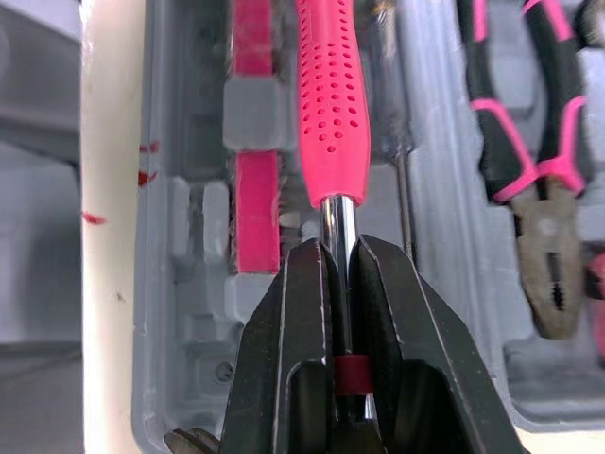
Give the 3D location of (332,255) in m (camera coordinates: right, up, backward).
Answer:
(0.007, -0.007, -0.089)

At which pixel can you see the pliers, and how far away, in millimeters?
[549, 254], 146 millimeters

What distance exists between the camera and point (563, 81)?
6.13 inches

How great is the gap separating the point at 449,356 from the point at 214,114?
0.129 metres

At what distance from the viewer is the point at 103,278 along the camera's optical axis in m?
0.149

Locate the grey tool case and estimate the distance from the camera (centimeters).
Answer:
(180,311), 13.9 centimeters

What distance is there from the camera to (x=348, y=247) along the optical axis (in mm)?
90

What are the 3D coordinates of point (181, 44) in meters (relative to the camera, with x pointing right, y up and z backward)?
(-0.053, 0.079, -0.157)

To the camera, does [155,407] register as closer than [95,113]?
Yes

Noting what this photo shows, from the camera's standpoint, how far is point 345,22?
0.124m

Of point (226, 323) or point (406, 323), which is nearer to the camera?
point (406, 323)

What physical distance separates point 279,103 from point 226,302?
80 millimetres

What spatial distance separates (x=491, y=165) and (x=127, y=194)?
0.151 m

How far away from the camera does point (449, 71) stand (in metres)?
0.153

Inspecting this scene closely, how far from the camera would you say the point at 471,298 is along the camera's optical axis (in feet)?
0.455

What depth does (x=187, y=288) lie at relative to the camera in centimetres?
14.0

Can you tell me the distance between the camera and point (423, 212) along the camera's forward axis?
146 mm

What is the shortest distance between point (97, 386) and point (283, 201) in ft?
0.334

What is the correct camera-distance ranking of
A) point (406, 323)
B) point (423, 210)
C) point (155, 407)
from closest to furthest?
point (406, 323)
point (155, 407)
point (423, 210)
